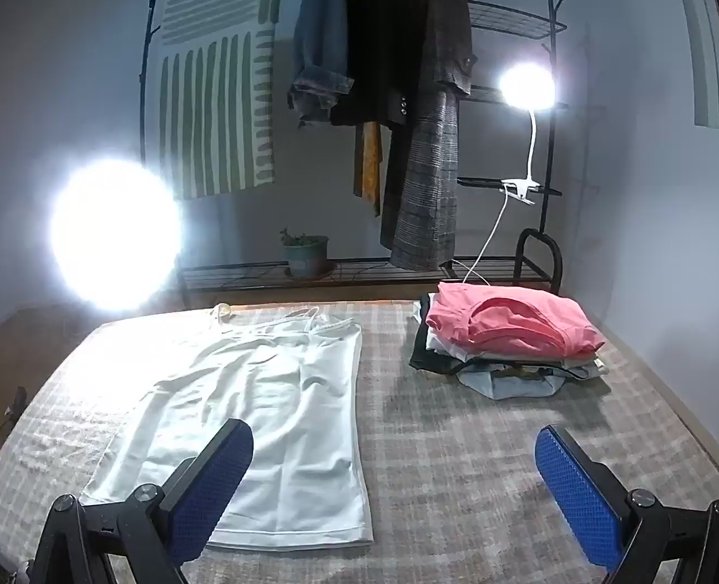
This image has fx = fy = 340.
[request] If you measured straight from the surface at (499, 455) to the surface at (535, 348) with a ruler, what would you get? [m]
[reply] 0.175
[request] Which is further off, the surface at (315, 508) or the surface at (535, 348)?
[reply] surface at (535, 348)
[request] The surface at (315, 167) and the surface at (654, 460): which of them is farther from the lens?
[reply] surface at (315, 167)
[request] Could you figure out which of the surface at (381, 46) and the surface at (229, 373) is farther away?
[reply] surface at (381, 46)
[request] Give me the range from the camera to the surface at (499, 455). [m]
[reply] 0.314
